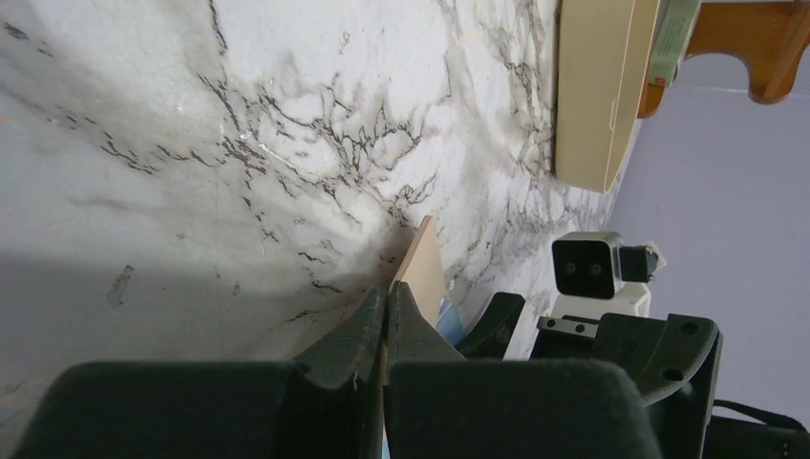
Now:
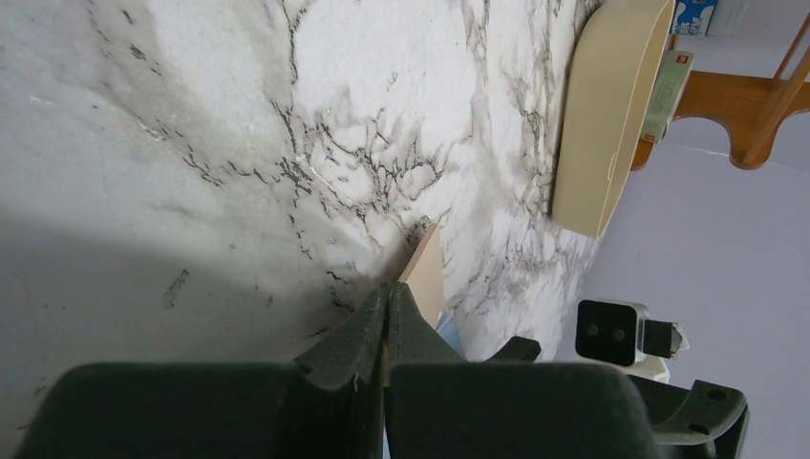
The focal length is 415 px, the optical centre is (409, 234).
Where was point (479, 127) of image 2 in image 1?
[457, 85]
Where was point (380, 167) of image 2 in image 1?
[345, 138]
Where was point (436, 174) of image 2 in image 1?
[413, 140]
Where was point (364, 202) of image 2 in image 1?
[331, 176]
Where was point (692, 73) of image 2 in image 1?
[704, 5]
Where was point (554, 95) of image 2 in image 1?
[544, 43]
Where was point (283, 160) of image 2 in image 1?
[225, 139]
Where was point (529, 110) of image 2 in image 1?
[516, 62]
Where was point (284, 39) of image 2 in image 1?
[201, 4]
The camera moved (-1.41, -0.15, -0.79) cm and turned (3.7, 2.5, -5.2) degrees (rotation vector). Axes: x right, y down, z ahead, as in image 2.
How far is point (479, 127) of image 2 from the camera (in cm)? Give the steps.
Match in image 1: (457, 85)
Lens distortion: small
Without the rotation = (457, 85) rotated by (-3.7, -2.5, 5.2) degrees = (450, 119)
Shift in x = 450 - 479 = -29 px
Pixels from centre = 450 - 409 = 41 px
Depth = (focal length × move right - pixels from centre × move ahead) / shift = (415 × (-1.41) - 41 × (-0.79)) / (-29) = (-585.15 - (-32.39)) / (-29) = -552.76 / (-29) = 19.1 cm
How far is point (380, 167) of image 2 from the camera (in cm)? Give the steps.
Match in image 1: (345, 138)
Lens distortion: small
Without the rotation = (345, 138) rotated by (-3.7, -2.5, 5.2) degrees = (335, 159)
Shift in x = 335 - 380 = -45 px
Pixels from centre = 335 - 409 = -74 px
Depth = (focal length × move right - pixels from centre × move ahead) / shift = (415 × (-1.41) - (-74) × (-0.79)) / (-45) = (-585.15 - 58.46) / (-45) = -643.61 / (-45) = 14.3 cm
